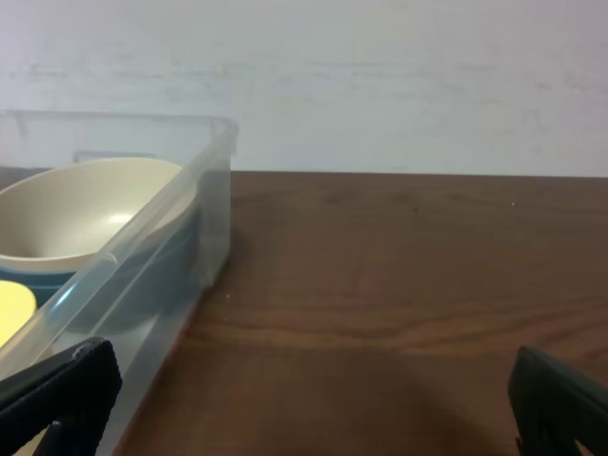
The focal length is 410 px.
What's the fingertip-to-target distance if the target is the container near column 127, row 299 (inches)?
Close to 7.0 inches.

What's the depth of the white bowl near column 42, row 226 in this frame (inches)?
Depth: 14.1 inches.

Estimate how far the white bowl near column 42, row 226 sits to the left or right of the gripper tips. Measure in inches.
Something like 9.2 inches left.

